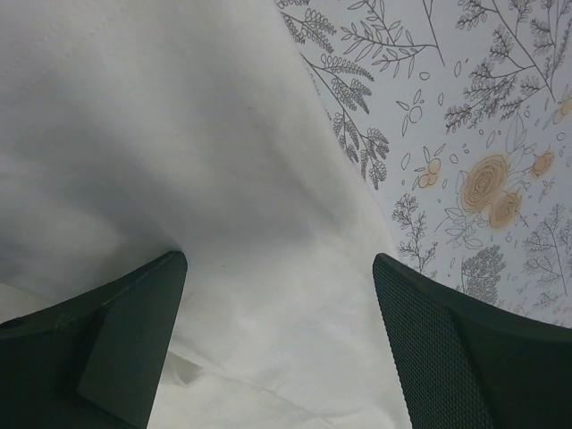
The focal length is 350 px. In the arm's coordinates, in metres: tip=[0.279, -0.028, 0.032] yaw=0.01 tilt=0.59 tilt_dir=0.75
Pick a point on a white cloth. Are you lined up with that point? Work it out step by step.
White cloth: at (164, 122)
Going straight down, the gripper lands at: (257, 238)
Offset right in the image ≈ -0.034 m
Offset up in the image ≈ 0.057 m
Image right, in the arm's axes = (cos(yaw), sin(yaw)) = (cos(0.01), sin(0.01)) = (1.000, 0.010)
Image up, in the arm's axes = (-sin(yaw), cos(yaw)) = (-0.010, 1.000)
Move = offset right × image right + offset up × image up = -0.034 × (1.000, 0.010) + 0.057 × (-0.010, 1.000) = (-0.035, 0.057) m
New position = tip + move = (0.279, -0.028) + (-0.035, 0.057) = (0.244, 0.029) m
Length of the move = √((-0.035)² + 0.057²) = 0.067 m
Lined up (within 0.02 m)? 0.067 ≥ 0.02, so no
